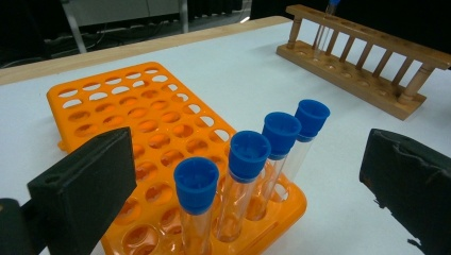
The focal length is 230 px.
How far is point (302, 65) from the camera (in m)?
0.408
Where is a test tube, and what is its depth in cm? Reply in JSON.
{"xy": [196, 173], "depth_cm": 8.8}
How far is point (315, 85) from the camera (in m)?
0.369
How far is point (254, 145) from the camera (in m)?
0.096
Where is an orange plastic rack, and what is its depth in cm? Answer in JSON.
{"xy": [135, 97], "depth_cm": 23.4}
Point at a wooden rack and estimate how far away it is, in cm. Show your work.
Pixel: (398, 99)
Endpoints: (289, 41), (421, 85)
Size in pixels = √((421 − 289)² + (85 − 41)²) = 139 px
Real size ≈ 21.3 cm
Depth = focal length × real size / size in pixels = 230 × 21.3 / 139 = 35.2 cm
